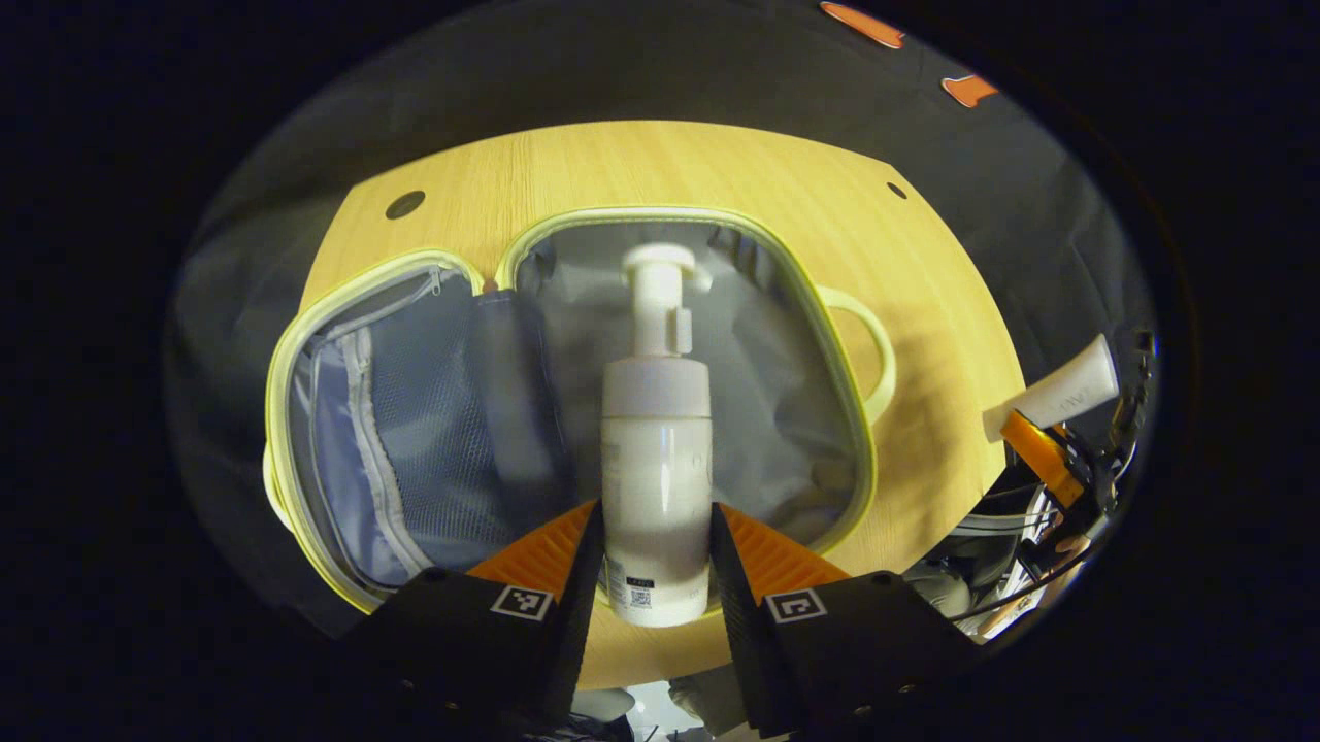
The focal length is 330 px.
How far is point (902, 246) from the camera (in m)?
0.40
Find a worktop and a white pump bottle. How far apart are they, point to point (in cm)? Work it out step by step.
Worktop: pixel (928, 309), depth ≈ 37.1 cm
White pump bottle: pixel (657, 452), depth ≈ 11.7 cm
Difference in the image plane ≈ 44.1 cm
Depth difference = 37.1 − 11.7 = 25.4 cm
Straight-line distance = √(difference in the image plane² + depth difference²) = √(44.1² + 25.4²) = 50.9 cm
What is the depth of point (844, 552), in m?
0.25
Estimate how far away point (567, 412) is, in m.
0.23
